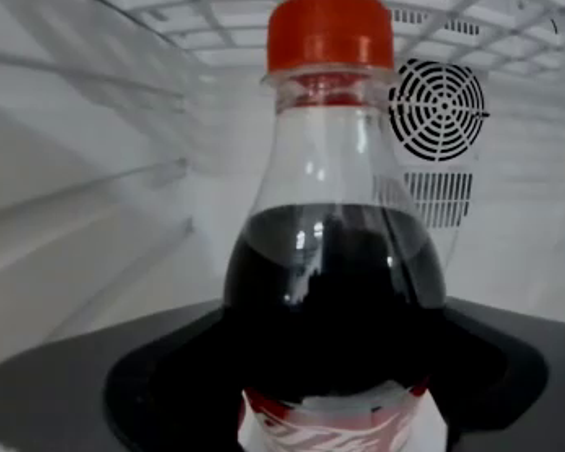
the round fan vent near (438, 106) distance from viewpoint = 5.0 in
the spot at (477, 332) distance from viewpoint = 2.9 in
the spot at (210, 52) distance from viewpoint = 5.5 in
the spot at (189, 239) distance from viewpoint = 6.7 in
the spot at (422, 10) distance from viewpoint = 2.5 in
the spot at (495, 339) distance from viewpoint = 2.6 in
